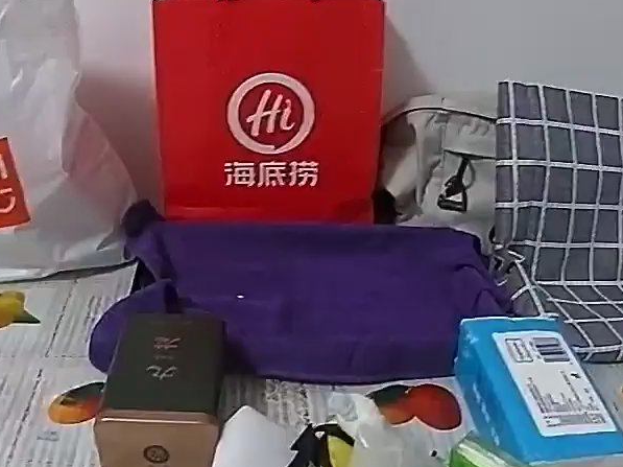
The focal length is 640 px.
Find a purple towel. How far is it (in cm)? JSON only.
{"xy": [313, 300], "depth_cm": 61.9}
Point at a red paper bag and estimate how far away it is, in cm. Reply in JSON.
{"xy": [267, 84], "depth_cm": 60.3}
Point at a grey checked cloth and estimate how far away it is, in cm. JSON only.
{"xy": [592, 220], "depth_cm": 63.3}
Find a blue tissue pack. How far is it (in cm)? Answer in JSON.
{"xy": [528, 395], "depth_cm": 42.8}
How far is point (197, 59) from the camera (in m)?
0.587
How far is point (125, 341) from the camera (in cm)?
46.8
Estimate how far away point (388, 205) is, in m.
0.732
